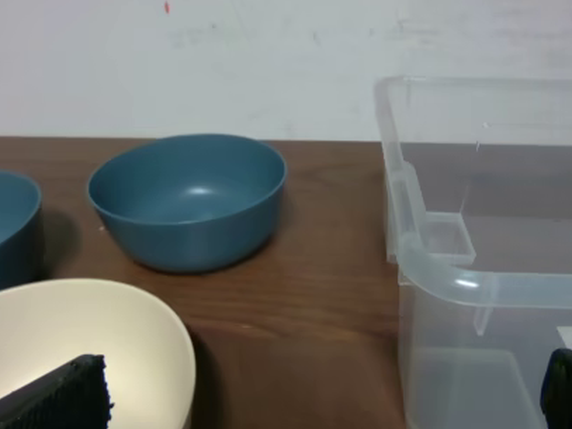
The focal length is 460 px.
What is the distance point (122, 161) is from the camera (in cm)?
43.2

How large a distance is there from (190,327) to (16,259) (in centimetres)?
12.9

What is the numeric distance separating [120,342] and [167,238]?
0.089 m

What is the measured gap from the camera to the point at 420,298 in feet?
0.580

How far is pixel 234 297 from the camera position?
0.356 m

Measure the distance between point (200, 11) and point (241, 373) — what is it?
1.398 ft

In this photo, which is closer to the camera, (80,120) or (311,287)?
(311,287)

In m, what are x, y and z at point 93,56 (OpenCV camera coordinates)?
(-0.240, -0.197, 0.586)

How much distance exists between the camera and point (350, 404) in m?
0.271

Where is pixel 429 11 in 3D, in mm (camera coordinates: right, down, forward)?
(165, -232, 512)

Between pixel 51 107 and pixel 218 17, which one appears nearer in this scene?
pixel 218 17

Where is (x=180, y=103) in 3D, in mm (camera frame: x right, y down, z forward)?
(-136, -145, 604)

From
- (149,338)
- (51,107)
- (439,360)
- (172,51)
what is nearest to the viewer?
(439,360)

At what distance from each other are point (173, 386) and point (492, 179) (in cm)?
32.2

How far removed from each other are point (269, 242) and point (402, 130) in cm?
15.5

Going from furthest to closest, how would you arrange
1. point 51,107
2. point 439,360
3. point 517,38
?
1. point 51,107
2. point 517,38
3. point 439,360

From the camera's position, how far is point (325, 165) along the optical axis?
54.7 centimetres

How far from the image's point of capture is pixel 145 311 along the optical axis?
262mm

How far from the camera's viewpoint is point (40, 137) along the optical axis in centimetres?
64.8

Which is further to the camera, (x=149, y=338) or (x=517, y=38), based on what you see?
(x=517, y=38)

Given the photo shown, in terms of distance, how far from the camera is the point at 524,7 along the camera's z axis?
1.632ft

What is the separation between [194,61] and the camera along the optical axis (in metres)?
0.574

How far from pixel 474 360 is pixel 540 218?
285 millimetres
